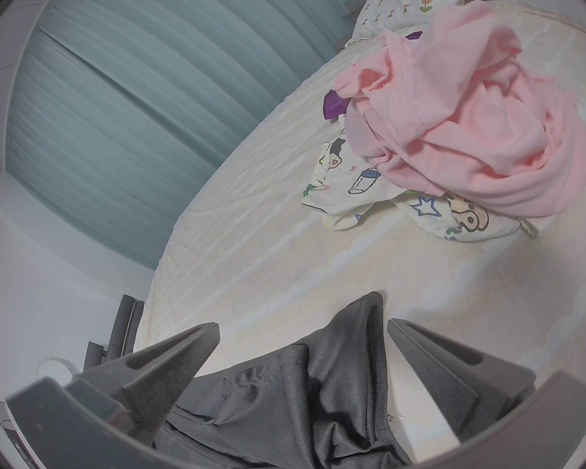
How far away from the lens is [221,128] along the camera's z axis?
1.199m

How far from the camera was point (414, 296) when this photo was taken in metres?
0.116

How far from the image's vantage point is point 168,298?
0.538 meters

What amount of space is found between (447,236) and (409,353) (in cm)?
8.6

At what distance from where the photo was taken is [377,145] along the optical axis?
134 mm

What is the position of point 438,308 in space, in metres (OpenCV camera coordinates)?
(0.098, 0.050, 0.101)

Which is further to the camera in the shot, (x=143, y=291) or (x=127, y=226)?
(x=143, y=291)

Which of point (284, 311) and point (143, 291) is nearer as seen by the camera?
point (284, 311)

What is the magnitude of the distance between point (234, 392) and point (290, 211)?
24.2 centimetres

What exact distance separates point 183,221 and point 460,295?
49.62 inches

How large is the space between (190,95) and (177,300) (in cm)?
131.4

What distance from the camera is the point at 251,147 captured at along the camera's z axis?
0.735 m

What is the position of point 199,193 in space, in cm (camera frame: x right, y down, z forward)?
(-62.8, -27.1, 115.7)

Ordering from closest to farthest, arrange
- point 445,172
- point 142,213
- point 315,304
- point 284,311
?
1. point 445,172
2. point 315,304
3. point 284,311
4. point 142,213

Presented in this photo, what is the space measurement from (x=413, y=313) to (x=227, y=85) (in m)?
1.483

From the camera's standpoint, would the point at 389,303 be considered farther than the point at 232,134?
No

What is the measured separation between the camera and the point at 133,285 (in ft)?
5.873

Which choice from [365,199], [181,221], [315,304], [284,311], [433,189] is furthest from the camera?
[181,221]

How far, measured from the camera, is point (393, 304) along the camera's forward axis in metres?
0.124

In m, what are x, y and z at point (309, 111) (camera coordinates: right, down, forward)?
(0.047, -0.347, 0.467)

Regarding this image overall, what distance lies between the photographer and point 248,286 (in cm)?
25.8

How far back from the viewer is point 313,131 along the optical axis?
37.4 cm

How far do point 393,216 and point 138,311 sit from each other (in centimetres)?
252.4
